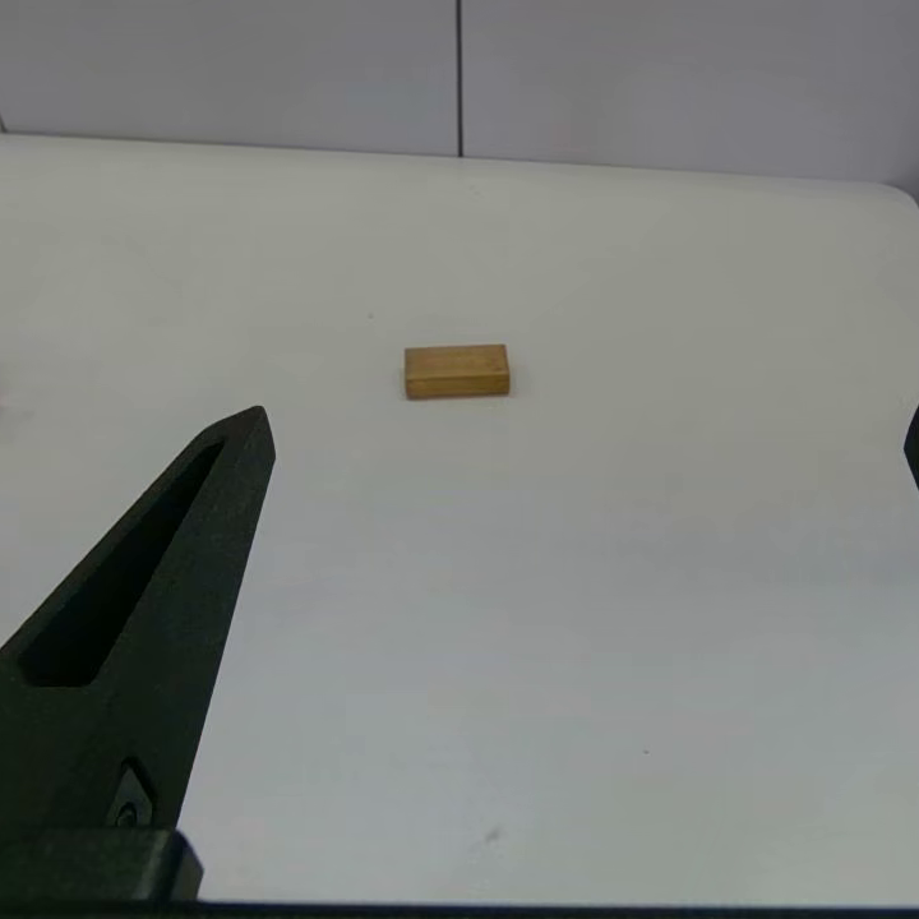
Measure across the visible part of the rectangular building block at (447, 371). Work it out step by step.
True span ~ 5.8 cm
Opposite edges: (403, 374), (510, 369)
Apparent span = sqrt((510 - 403)**2 + (374 - 369)**2) = 107 px
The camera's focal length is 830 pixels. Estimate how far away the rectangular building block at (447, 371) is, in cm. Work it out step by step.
Distance = focal length * true span / apparent span = 830 * 5.8 / 107 = 45.0 cm
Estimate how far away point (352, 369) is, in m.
0.471
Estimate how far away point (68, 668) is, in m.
0.081
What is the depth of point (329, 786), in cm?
29.7
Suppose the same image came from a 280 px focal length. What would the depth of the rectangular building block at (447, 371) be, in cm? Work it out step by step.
Distance = focal length * true span / apparent span = 280 * 5.8 / 107 = 15.2 cm
